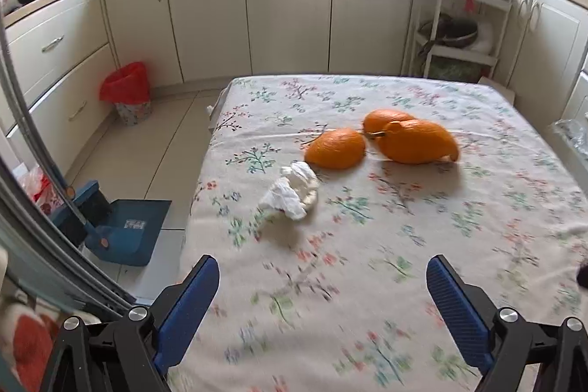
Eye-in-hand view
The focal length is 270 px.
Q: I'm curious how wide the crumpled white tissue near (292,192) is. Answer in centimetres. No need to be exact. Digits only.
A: 4
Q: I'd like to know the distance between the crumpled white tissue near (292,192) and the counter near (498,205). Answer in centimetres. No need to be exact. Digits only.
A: 21
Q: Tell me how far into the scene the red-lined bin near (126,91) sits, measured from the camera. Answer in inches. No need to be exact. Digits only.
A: 36
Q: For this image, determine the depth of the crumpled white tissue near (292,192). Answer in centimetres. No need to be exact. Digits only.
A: 22
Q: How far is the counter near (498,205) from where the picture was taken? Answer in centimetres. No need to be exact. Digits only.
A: 24
